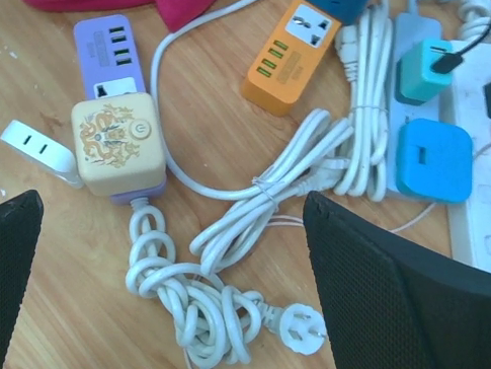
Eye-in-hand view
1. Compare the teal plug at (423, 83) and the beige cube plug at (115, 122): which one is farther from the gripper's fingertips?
teal plug
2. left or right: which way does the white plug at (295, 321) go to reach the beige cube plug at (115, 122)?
left
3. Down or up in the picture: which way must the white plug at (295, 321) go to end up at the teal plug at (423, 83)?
up
